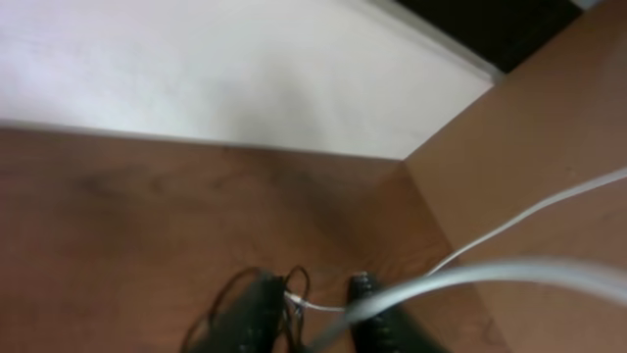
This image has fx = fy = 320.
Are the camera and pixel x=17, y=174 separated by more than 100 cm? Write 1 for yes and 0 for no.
0
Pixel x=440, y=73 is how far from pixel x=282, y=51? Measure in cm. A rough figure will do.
42 cm
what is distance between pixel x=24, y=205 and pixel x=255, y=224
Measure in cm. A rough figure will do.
33 cm
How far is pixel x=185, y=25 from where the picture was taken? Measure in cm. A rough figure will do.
43 cm
